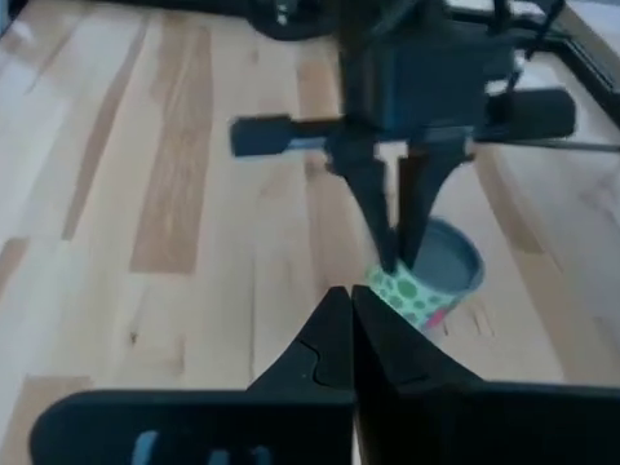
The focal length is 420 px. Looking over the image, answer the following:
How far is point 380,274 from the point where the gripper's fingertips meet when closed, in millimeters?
161

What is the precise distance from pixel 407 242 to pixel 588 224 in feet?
0.831

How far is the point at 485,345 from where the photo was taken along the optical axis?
29.7 cm

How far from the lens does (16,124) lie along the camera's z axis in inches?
14.40

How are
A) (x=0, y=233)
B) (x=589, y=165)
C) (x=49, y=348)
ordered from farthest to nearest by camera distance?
(x=589, y=165)
(x=0, y=233)
(x=49, y=348)

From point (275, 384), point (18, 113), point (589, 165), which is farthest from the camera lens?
point (589, 165)

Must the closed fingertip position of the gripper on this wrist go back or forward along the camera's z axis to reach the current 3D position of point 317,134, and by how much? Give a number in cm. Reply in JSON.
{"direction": "forward", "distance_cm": 11.2}

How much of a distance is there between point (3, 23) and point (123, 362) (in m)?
0.428

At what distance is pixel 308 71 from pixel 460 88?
1.087 feet

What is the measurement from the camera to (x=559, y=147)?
1.545ft

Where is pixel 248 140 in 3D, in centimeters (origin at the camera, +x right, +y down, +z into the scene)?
(-3.1, -4.6, 21.0)

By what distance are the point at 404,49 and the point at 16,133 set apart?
34.3cm

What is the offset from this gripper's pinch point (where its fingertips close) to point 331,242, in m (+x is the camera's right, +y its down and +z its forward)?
(0.008, -0.012, 0.227)

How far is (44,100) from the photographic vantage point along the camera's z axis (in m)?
0.392

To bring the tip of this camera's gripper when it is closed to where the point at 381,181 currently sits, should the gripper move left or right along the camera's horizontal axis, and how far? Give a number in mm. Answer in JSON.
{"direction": "right", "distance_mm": 30}

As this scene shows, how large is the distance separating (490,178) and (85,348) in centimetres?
37.8

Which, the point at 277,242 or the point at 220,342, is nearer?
the point at 220,342

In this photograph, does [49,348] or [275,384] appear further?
[49,348]

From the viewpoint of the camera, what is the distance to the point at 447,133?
213mm

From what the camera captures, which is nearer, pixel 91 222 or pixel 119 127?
pixel 91 222

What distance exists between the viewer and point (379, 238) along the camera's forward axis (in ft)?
0.793

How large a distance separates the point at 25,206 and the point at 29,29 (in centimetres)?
28.0

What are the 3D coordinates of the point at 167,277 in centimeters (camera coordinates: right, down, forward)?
(-10.1, 3.1, 29.2)

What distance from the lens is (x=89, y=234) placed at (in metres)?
0.304

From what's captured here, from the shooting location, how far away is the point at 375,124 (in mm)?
213

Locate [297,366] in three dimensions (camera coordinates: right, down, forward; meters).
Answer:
(-0.002, 0.020, 0.064)

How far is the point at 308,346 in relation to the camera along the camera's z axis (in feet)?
0.232
